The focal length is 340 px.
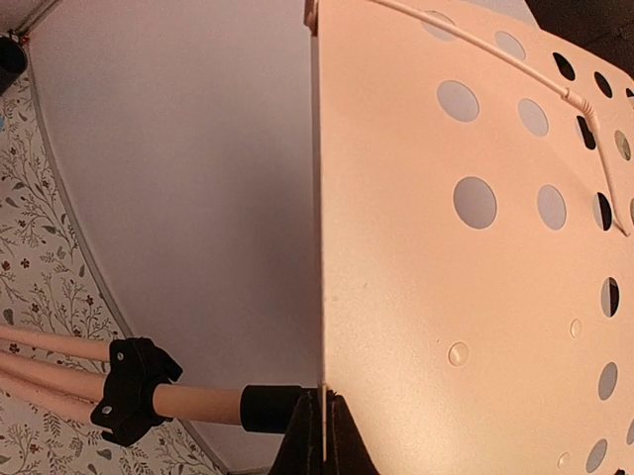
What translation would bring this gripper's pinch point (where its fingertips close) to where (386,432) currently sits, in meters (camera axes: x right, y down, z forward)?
(0.021, 0.011, 0.001)

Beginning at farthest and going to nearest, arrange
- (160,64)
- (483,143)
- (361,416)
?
(160,64), (483,143), (361,416)

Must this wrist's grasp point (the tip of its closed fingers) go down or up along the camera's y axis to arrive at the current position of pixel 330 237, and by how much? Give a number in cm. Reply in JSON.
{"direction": "up", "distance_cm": 5.2}

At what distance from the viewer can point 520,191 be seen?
0.120 m

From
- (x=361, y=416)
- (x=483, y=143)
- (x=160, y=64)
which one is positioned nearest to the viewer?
(x=361, y=416)

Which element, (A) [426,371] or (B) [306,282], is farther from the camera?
(B) [306,282]

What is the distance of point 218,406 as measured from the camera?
0.144 metres

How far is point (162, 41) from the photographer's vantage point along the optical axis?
496mm

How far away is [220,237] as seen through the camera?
0.556 metres

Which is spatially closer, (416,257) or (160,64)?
(416,257)

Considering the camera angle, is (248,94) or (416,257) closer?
(416,257)

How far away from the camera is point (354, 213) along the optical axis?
10.7 centimetres

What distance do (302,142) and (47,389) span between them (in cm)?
47.0

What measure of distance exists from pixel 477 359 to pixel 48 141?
795 millimetres

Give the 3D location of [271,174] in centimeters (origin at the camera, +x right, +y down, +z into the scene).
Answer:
(-7.5, -9.8, 53.3)

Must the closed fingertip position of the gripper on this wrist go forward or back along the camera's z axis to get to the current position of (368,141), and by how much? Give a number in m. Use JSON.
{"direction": "forward", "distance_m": 0.020}

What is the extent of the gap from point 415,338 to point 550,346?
6.5cm

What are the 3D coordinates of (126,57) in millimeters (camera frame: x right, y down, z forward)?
(-361, -334, 503)

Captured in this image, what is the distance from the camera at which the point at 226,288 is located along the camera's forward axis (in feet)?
1.879

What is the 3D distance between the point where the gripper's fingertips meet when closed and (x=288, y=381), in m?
0.559

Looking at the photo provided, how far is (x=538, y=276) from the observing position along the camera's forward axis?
0.377 ft

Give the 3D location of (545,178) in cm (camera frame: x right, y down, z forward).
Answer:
(10.0, -2.5, 12.4)

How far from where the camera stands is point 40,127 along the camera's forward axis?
50.8 centimetres

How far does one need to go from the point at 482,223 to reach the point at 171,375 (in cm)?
18.0

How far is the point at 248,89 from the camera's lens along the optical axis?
1.673 feet

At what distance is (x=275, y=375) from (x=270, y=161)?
0.391 meters

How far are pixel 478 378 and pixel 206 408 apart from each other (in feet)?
0.406
